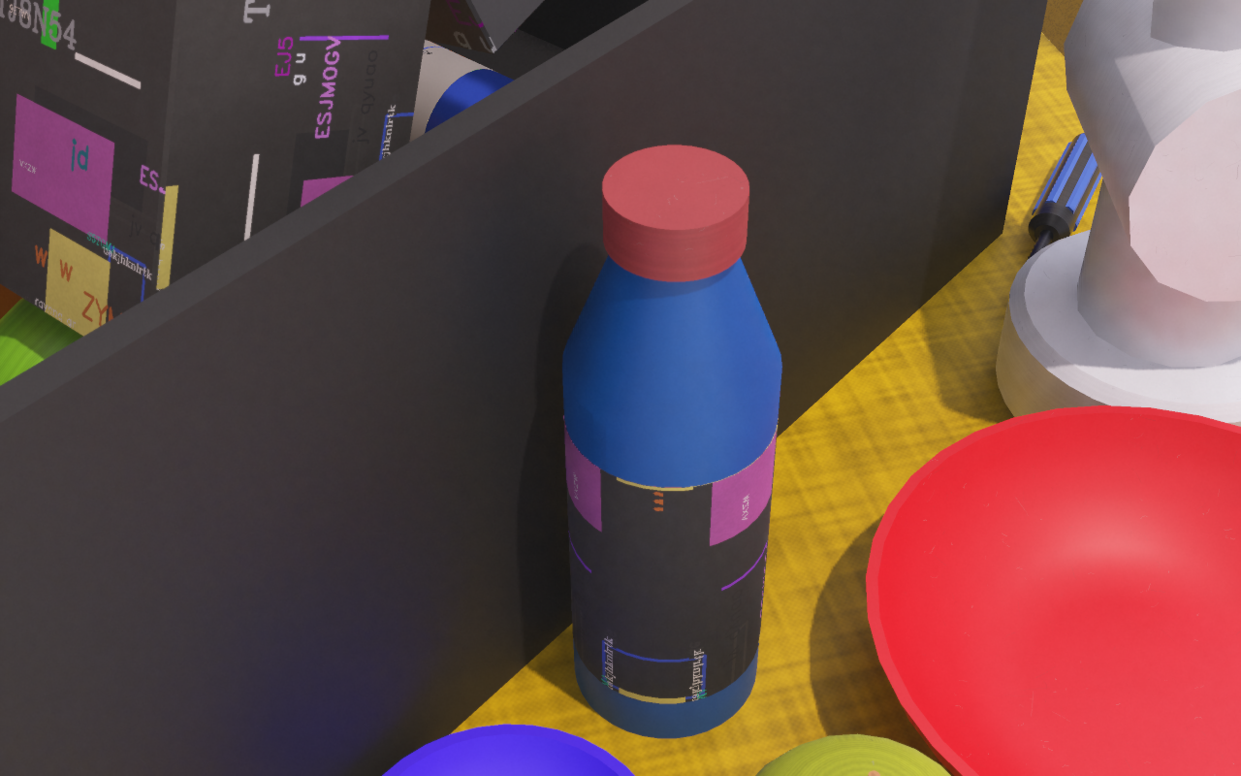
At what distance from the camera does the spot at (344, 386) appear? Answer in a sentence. From where the picture was taken, the spot at (344, 386) is about 12.3 in away.
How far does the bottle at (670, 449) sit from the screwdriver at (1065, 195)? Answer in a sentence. The distance separating the screwdriver at (1065, 195) and the bottle at (670, 449) is roughly 10.9 in.
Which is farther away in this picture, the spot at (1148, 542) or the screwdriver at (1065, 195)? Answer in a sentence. From the camera's viewpoint, the farther of the spot at (1148, 542) and the screwdriver at (1065, 195) is the screwdriver at (1065, 195).
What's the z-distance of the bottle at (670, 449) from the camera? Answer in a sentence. The camera's distance to the bottle at (670, 449) comes out to 13.3 in.
